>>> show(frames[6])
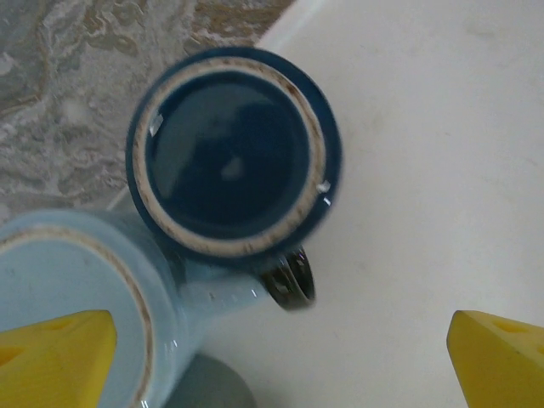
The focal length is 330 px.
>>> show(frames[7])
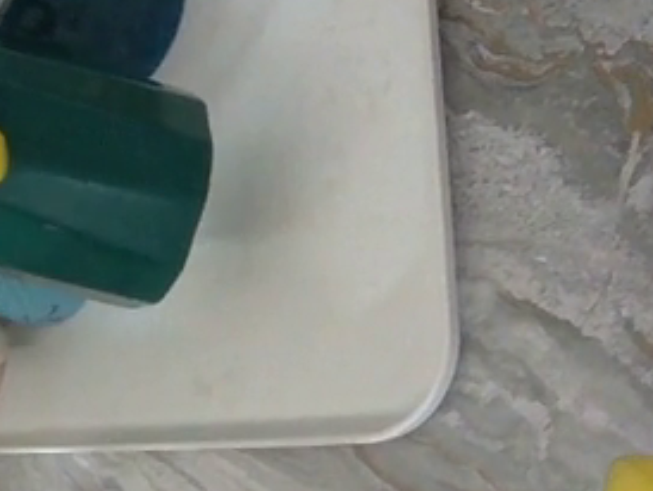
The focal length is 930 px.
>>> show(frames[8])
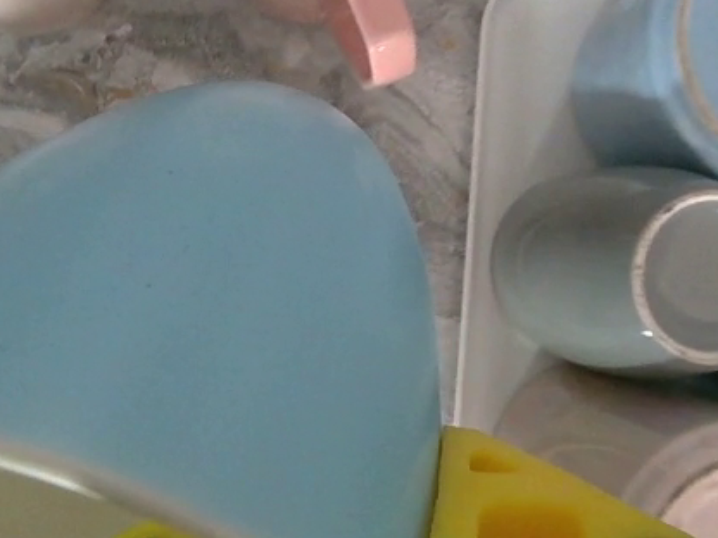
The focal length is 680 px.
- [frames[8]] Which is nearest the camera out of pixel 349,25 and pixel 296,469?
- Pixel 296,469.
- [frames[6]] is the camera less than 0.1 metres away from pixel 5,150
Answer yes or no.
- No.
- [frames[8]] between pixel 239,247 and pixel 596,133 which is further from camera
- Pixel 596,133.
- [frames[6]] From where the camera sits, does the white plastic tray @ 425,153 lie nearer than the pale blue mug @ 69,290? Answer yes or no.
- No.
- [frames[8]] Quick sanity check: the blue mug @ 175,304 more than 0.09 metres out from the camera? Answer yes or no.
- No.
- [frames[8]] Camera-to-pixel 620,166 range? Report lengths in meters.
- Approx. 0.248 metres.
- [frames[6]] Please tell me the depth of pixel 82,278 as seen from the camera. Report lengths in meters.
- Approx. 0.131 metres.
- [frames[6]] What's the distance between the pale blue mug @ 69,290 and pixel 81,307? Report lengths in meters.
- Approx. 0.008 metres.
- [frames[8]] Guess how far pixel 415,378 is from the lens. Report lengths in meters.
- Approx. 0.084 metres.
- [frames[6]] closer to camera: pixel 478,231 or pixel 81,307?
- Pixel 81,307.
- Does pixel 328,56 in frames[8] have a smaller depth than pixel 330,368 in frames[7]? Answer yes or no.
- Yes.
